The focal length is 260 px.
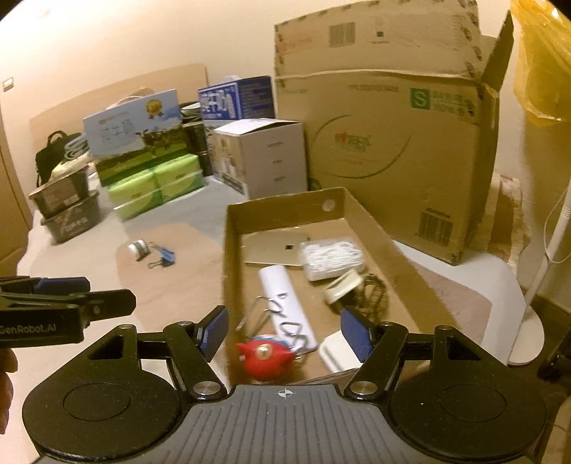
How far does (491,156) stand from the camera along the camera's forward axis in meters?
0.348

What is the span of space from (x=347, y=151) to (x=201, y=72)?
1792 millimetres

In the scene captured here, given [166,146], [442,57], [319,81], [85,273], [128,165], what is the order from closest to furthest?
[442,57]
[319,81]
[85,273]
[128,165]
[166,146]

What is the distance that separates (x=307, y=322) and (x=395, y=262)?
13.5cm

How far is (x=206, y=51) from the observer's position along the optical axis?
1.503 meters

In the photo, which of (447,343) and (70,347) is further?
(70,347)

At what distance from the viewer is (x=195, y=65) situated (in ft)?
5.066

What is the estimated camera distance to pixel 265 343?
216 mm

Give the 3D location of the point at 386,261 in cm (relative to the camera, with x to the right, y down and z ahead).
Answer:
(13.8, 2.0, 34.5)

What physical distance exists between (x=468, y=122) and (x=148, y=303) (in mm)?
506

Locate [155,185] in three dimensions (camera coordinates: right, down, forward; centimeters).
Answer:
(-33.6, -16.1, 62.7)

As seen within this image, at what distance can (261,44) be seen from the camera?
117.3cm

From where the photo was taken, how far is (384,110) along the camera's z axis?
0.329 metres

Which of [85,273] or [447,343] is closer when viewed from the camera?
[447,343]

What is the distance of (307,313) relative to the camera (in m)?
0.323

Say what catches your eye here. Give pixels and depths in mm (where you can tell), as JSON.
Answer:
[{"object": "cream-coloured plug", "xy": [344, 286], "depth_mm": 301}, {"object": "shallow cardboard tray", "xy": [228, 250]}, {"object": "flat gold card", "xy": [275, 248], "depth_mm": 424}, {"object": "red round toy", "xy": [266, 359], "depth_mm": 207}, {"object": "long white case", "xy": [286, 303], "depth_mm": 320}, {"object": "white block", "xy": [337, 353], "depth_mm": 242}]

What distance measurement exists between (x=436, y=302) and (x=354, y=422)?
0.239 meters

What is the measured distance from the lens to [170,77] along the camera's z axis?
4.807 ft
